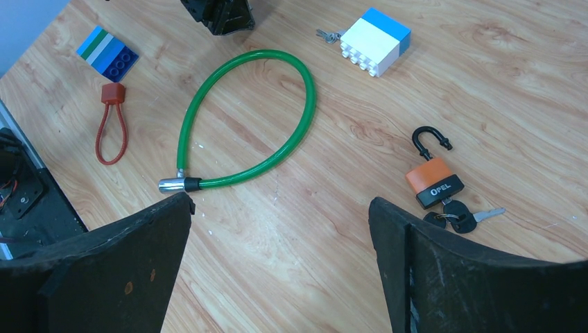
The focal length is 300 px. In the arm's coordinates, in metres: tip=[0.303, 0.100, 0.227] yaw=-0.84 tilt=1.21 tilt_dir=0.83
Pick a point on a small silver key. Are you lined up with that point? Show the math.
Small silver key: pixel (482, 215)
Going straight down, the gripper lands at: (332, 236)
Error right in the picture ~ 0.157 m
Error up in the picture ~ 0.016 m
Picture right, in the arm's axes = (cos(yaw), sin(yaw)) = (cos(-0.84), sin(-0.84)) = (0.667, -0.745)
Picture up, in the arm's axes = (-sin(yaw), cos(yaw)) = (0.745, 0.667)
Move = error right * picture right + error up * picture up = 0.157 * (0.667, -0.745) + 0.016 * (0.745, 0.667) = (0.117, -0.106) m
New position = tip + move = (0.303, 0.100) + (0.117, -0.106) = (0.420, -0.006) m
Length of the move = sqrt(0.117**2 + (-0.106)**2) = 0.158 m
Lined up (within 0.02 m)? 0.158 >= 0.02, so no
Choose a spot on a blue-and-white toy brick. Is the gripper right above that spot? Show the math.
Blue-and-white toy brick: pixel (376, 38)
Going straight down, the gripper lands at: (332, 236)
Error right in the picture ~ 0.069 m
Error up in the picture ~ 0.232 m
Picture right, in the arm's axes = (cos(yaw), sin(yaw)) = (cos(-0.84), sin(-0.84)) = (0.667, -0.745)
Picture up, in the arm's axes = (-sin(yaw), cos(yaw)) = (0.745, 0.667)
Move = error right * picture right + error up * picture up = 0.069 * (0.667, -0.745) + 0.232 * (0.745, 0.667) = (0.219, 0.103) m
New position = tip + move = (0.303, 0.100) + (0.219, 0.103) = (0.522, 0.203) m
Length of the move = sqrt(0.219**2 + 0.103**2) = 0.242 m
Lined up (within 0.02 m)? 0.242 >= 0.02, so no
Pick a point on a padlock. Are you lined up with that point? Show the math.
Padlock: pixel (433, 182)
Going straight down, the gripper lands at: (332, 236)
Error right in the picture ~ 0.111 m
Error up in the picture ~ 0.051 m
Picture right, in the arm's axes = (cos(yaw), sin(yaw)) = (cos(-0.84), sin(-0.84)) = (0.667, -0.745)
Picture up, in the arm's axes = (-sin(yaw), cos(yaw)) = (0.745, 0.667)
Move = error right * picture right + error up * picture up = 0.111 * (0.667, -0.745) + 0.051 * (0.745, 0.667) = (0.112, -0.049) m
New position = tip + move = (0.303, 0.100) + (0.112, -0.049) = (0.415, 0.051) m
Length of the move = sqrt(0.112**2 + (-0.049)**2) = 0.122 m
Lined up (within 0.02 m)? 0.122 >= 0.02, so no
